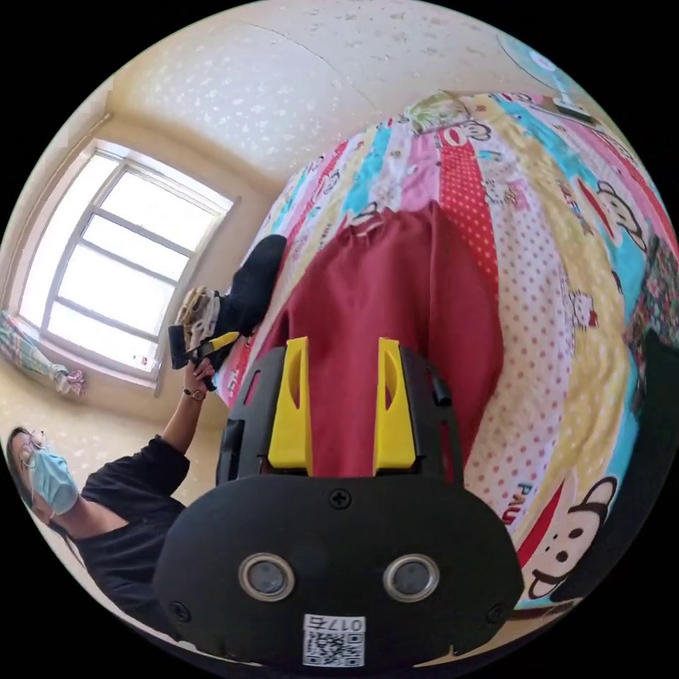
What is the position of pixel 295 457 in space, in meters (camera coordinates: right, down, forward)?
(-0.014, 0.038, 0.061)

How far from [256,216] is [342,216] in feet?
4.851

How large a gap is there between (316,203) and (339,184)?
0.135 m

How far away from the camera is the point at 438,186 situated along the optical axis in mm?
342

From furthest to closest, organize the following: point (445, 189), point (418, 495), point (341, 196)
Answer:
point (341, 196), point (445, 189), point (418, 495)

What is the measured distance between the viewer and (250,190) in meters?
1.425

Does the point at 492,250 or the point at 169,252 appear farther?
the point at 169,252

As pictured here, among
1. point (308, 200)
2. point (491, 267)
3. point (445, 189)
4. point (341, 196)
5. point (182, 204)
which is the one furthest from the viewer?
point (182, 204)

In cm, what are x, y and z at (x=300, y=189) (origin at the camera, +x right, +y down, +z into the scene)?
(-23.5, -101.0, 102.4)

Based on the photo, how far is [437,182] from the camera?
0.347 m

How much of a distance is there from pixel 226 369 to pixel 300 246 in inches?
23.63

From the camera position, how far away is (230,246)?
4.841 feet

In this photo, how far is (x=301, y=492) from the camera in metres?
0.046

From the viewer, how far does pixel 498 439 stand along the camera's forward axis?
18.1cm

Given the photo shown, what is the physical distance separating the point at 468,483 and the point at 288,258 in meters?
0.818

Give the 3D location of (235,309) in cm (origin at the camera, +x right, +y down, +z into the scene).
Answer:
(-37.1, -13.6, 66.1)

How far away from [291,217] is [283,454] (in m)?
1.118

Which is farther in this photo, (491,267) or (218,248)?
(218,248)

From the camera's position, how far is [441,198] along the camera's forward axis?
330 mm

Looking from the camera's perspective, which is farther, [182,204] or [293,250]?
[182,204]

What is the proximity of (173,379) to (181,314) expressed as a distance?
1.107 m

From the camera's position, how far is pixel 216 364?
83.7cm

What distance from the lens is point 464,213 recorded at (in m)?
0.285
